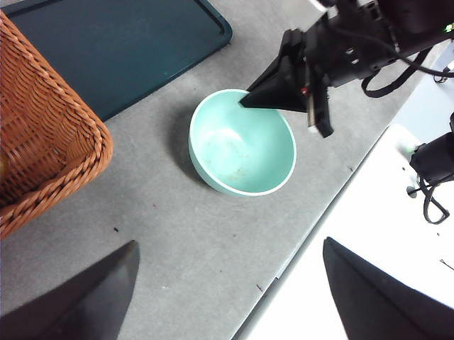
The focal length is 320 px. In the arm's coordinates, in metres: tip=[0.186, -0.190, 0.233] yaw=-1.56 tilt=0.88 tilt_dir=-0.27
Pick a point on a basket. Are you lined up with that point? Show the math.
Basket: pixel (55, 144)
Going straight down, the gripper lands at: (162, 302)
Gap right in the picture ≈ -0.116 m
Gap up in the picture ≈ 0.133 m
Picture right, in the arm's axes = (cos(yaw), sin(yaw)) = (cos(-1.56), sin(-1.56)) = (0.011, -1.000)
Picture up, in the arm's axes = (-sin(yaw), cos(yaw)) = (1.000, 0.011)
Move = gap right · picture right + gap up · picture up = -0.116 · (0.011, -1.000) + 0.133 · (1.000, 0.011) = (0.132, 0.117) m
New position = tip + move = (0.186, -0.190) + (0.132, 0.117) = (0.318, -0.073) m
Distance to move = √(0.132² + 0.117²) = 0.176 m
Lined up (within 0.02 m)? 0.176 ≥ 0.02, so no
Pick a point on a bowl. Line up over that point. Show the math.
Bowl: pixel (242, 146)
Going straight down, the gripper lands at: (162, 302)
Gap right in the picture ≈ 0.080 m
Gap up in the picture ≈ 0.180 m
Picture right, in the arm's axes = (cos(yaw), sin(yaw)) = (cos(-1.56), sin(-1.56)) = (0.011, -1.000)
Picture up, in the arm's axes = (-sin(yaw), cos(yaw)) = (1.000, 0.011)
Move = gap right · picture right + gap up · picture up = 0.080 · (0.011, -1.000) + 0.180 · (1.000, 0.011) = (0.181, -0.078) m
New position = tip + move = (0.186, -0.190) + (0.181, -0.078) = (0.367, -0.268) m
Distance to move = √(0.181² + (-0.078)²) = 0.197 m
Lined up already (within 0.02 m)? 0.197 ≥ 0.02, so no
